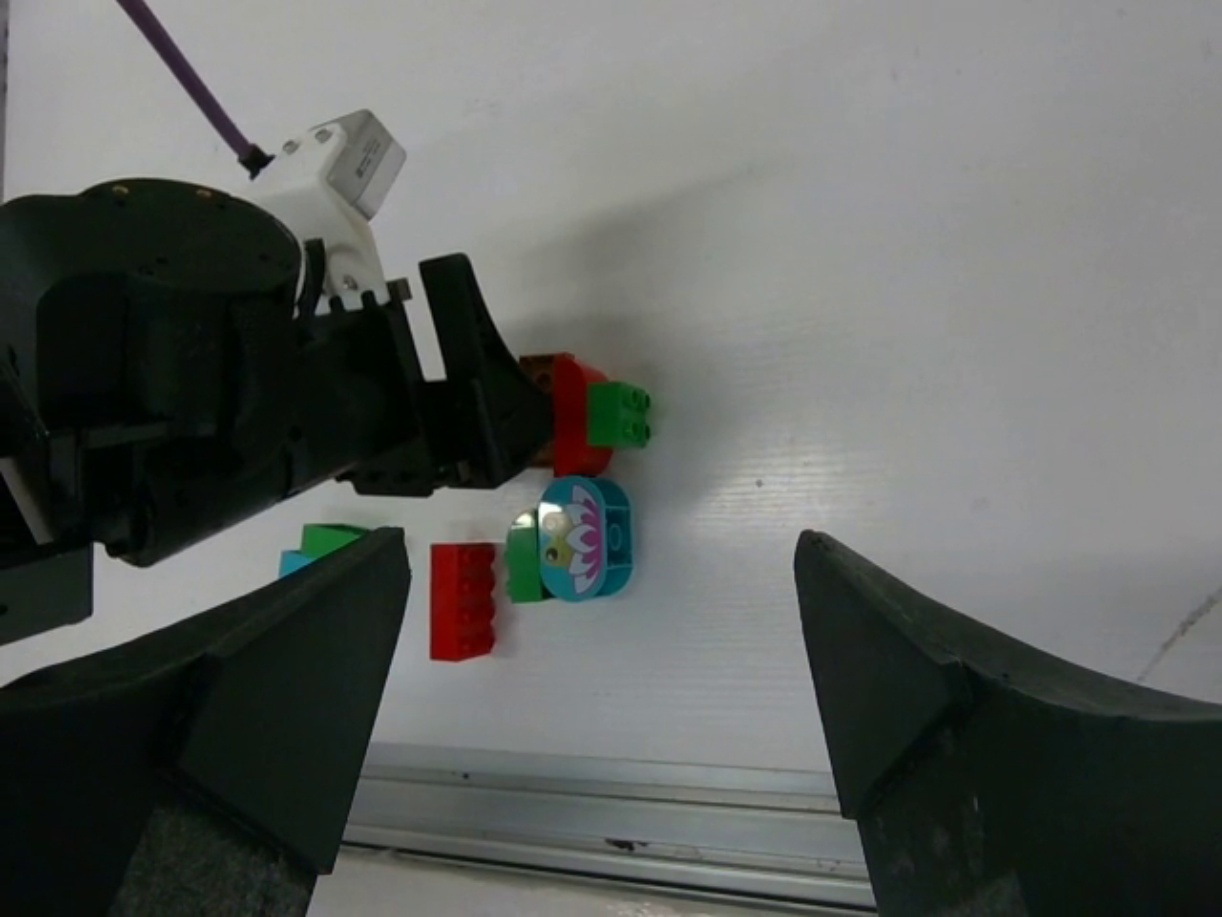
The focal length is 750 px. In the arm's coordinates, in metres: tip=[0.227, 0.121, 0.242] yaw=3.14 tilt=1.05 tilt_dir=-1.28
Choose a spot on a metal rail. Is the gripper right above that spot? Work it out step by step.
Metal rail: at (613, 822)
Where the gripper would land: (840, 543)
Error right in the image ≈ -0.124 m
Error up in the image ≈ -0.148 m
Image right, in the arm's axes = (cos(yaw), sin(yaw)) = (cos(3.14), sin(3.14)) = (-1.000, 0.002)
Image up, in the arm's axes = (-sin(yaw), cos(yaw)) = (-0.002, -1.000)
Move = error right × image right + error up × image up = -0.124 × (-1.000, 0.002) + (-0.148) × (-0.002, -1.000) = (0.124, 0.148) m
New position = tip + move = (0.227, 0.121) + (0.124, 0.148) = (0.351, 0.269) m
Length of the move = √(0.124² + 0.148²) = 0.193 m
Lined up (within 0.02 m)? 0.193 ≥ 0.02, so no
